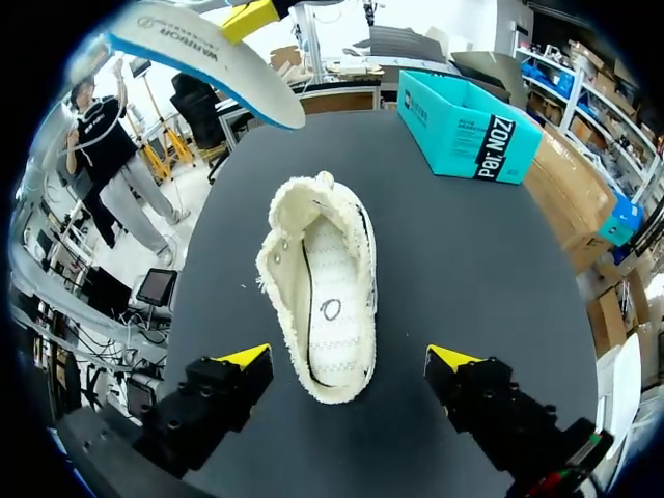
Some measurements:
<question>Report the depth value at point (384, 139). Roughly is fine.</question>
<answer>43 centimetres</answer>
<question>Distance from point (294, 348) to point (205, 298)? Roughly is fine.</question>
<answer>18 centimetres</answer>
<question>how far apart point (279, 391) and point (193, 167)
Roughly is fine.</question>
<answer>293 centimetres</answer>
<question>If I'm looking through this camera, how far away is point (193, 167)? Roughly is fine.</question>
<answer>204 centimetres</answer>
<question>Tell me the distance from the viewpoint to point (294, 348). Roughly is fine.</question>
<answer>17 centimetres</answer>
